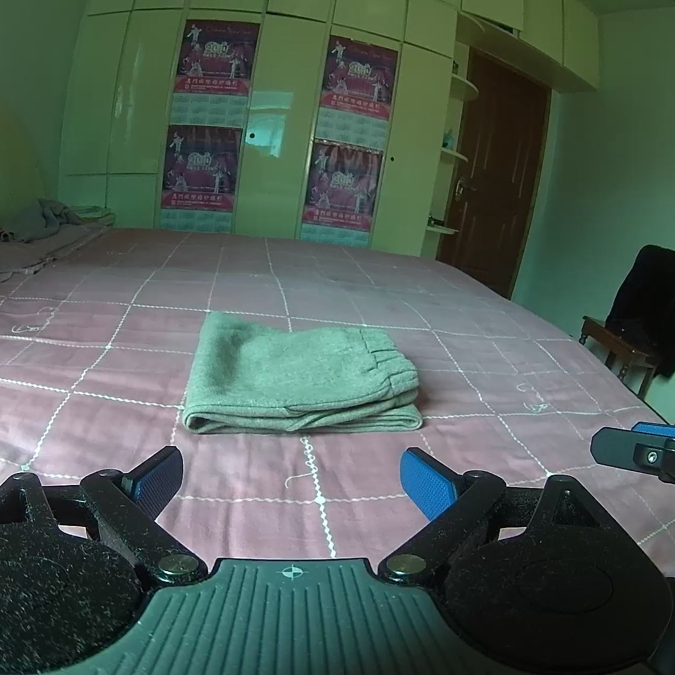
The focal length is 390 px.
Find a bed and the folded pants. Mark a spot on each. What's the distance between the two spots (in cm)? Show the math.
Bed: pixel (32, 363), depth ≈ 51.2 cm
Folded pants: pixel (301, 384), depth ≈ 50.2 cm
Gap across the image ≈ 41.4 cm
Depth gap = 51.2 - 50.2 = 1.0 cm
Distance = √(gap across the image² + depth gap²) = √(41.4² + 1.0²) = 41.4 cm
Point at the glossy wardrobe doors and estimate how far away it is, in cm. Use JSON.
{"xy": [271, 124], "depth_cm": 175.5}
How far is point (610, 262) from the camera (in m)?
1.90
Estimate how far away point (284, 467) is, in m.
0.40
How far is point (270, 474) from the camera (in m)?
0.39
